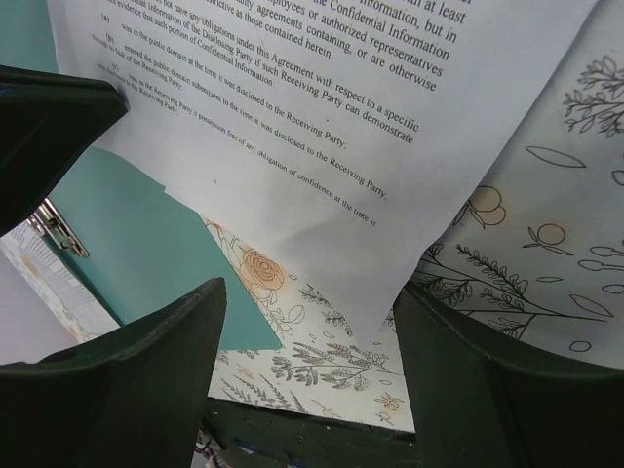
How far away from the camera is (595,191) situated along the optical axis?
0.095 m

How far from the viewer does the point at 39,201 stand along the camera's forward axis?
0.572 feet

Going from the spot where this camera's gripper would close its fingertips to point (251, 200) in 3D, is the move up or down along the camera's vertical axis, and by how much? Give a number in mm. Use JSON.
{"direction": "up", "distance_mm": 36}

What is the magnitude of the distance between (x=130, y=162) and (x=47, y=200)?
0.584 feet

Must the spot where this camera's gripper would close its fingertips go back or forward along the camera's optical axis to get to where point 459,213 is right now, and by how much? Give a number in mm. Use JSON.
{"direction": "back", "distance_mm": 30}

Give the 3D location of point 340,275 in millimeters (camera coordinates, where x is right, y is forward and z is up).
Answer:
(12, 167, -16)

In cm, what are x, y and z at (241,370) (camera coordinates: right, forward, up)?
(-5.5, 29.4, -10.2)

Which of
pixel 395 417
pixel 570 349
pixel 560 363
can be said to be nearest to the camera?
pixel 560 363

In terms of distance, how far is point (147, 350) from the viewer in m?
0.079

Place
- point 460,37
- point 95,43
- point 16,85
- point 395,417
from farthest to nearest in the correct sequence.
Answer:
1. point 395,417
2. point 95,43
3. point 16,85
4. point 460,37

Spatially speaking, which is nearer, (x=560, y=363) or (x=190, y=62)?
(x=560, y=363)

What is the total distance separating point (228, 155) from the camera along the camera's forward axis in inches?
6.62

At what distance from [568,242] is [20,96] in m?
0.200

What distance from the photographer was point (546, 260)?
111 mm

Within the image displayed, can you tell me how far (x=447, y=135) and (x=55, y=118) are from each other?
162 mm

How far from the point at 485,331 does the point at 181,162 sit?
15.7 cm

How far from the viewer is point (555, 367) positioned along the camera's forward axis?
6.7cm

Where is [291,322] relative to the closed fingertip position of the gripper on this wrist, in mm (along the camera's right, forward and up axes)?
(-10, 63, -27)

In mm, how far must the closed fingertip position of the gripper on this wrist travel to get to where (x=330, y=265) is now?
22

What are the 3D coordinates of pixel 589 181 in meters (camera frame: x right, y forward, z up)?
(0.069, 0.094, 0.014)

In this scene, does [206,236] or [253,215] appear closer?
[253,215]

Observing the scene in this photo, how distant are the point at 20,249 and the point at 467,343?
642 mm

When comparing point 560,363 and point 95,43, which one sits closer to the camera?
point 560,363

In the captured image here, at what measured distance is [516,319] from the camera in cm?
12.8

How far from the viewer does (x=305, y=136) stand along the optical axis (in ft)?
0.453

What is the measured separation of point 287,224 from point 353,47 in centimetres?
8.0

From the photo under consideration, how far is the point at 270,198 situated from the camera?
0.166 metres
